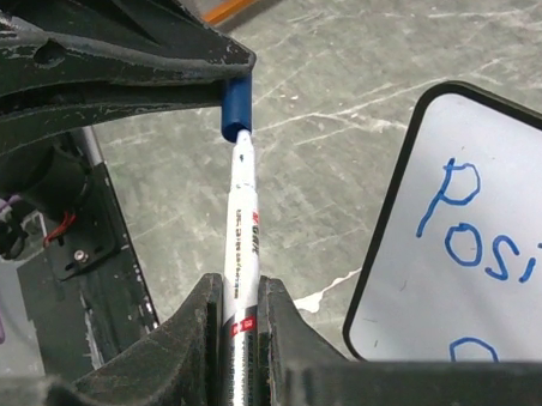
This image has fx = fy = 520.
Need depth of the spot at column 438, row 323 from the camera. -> 0.307 m
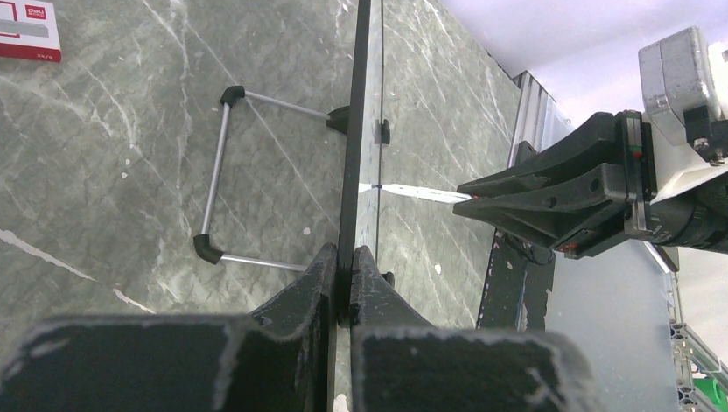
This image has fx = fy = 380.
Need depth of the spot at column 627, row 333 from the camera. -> 0.615 m
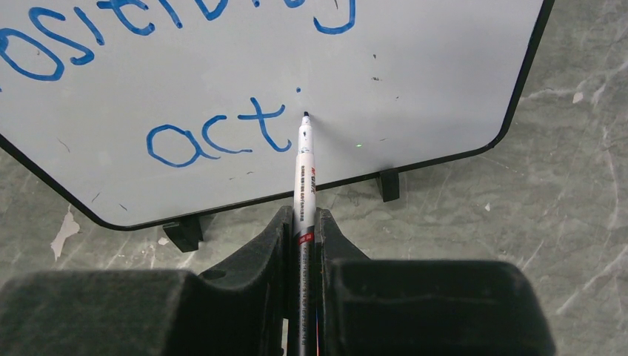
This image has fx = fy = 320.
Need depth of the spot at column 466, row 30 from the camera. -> 0.159 m
